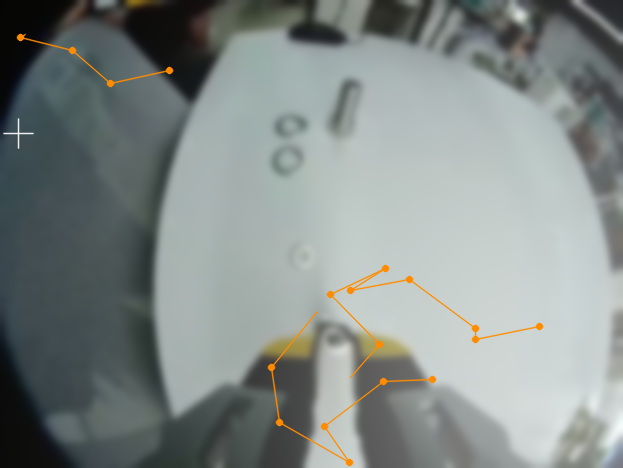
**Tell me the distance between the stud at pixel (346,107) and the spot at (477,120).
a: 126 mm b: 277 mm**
b

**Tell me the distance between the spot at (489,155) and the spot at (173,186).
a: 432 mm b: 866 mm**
a

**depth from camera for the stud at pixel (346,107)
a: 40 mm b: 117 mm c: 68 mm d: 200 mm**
d

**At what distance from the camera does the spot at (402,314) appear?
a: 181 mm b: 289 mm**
a

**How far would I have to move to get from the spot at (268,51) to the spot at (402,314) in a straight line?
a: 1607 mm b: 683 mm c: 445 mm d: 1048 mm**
c

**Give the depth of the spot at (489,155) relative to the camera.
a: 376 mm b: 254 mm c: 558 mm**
b

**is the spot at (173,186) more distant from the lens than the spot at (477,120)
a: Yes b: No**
b

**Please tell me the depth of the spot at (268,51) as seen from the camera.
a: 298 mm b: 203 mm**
a

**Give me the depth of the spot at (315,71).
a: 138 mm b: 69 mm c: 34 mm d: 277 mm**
d

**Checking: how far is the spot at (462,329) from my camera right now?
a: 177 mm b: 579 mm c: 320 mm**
a

